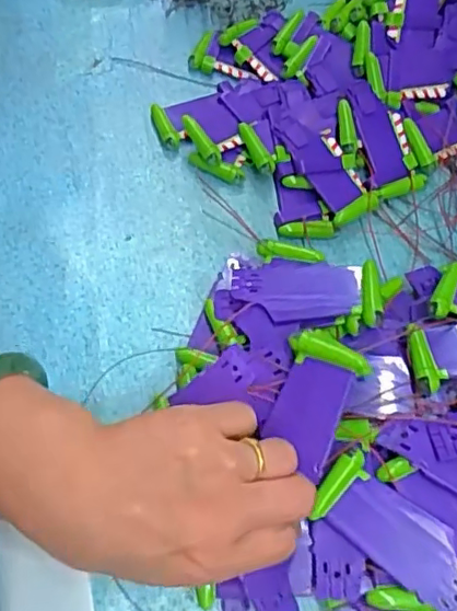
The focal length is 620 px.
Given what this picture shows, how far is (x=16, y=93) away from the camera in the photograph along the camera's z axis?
0.483 m

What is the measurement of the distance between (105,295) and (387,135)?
239 millimetres

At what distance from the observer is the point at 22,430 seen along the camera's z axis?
0.286m

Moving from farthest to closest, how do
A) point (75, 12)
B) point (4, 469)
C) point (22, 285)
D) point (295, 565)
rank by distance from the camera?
point (75, 12), point (22, 285), point (295, 565), point (4, 469)

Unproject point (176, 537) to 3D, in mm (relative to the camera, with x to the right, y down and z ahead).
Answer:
(-24, 102, 289)

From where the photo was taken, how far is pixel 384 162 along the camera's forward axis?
0.460 m

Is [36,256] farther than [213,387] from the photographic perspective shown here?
Yes

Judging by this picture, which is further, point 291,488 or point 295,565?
point 295,565

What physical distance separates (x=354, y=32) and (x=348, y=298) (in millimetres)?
247

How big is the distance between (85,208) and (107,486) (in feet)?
0.728

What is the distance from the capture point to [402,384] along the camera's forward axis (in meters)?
0.376

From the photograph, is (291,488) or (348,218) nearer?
(291,488)

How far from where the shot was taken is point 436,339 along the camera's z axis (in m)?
0.375

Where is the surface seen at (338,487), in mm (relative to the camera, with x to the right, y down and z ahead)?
(58, 96, 349)

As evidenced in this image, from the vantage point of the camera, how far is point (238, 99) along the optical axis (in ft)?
1.525

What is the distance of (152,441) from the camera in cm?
30.0

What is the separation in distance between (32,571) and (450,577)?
212 millimetres

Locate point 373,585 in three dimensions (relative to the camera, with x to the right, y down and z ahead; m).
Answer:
(0.072, 0.140, 0.338)

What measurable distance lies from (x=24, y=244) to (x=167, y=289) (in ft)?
0.346

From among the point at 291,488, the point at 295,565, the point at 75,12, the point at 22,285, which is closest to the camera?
the point at 291,488

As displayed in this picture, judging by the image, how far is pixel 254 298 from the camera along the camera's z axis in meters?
0.390

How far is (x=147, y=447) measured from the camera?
29.8 cm

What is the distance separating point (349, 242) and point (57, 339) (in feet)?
0.704
